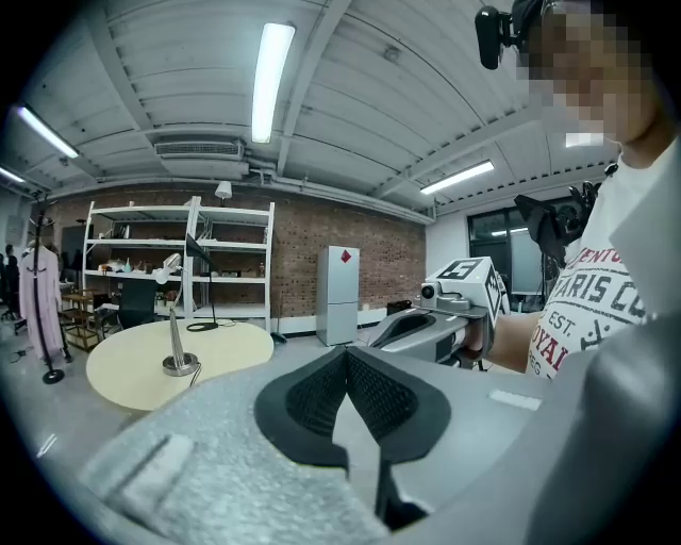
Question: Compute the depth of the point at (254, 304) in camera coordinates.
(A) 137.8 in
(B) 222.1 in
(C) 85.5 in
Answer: (C) 85.5 in

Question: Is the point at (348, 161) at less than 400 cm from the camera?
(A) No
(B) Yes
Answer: (B) Yes

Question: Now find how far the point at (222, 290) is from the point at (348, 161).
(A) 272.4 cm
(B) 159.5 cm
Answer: (A) 272.4 cm

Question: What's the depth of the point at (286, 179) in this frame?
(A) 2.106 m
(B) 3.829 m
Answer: (A) 2.106 m

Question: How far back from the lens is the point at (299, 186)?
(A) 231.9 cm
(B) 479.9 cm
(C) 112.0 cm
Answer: (A) 231.9 cm

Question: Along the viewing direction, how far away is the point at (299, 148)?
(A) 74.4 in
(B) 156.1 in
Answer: (A) 74.4 in

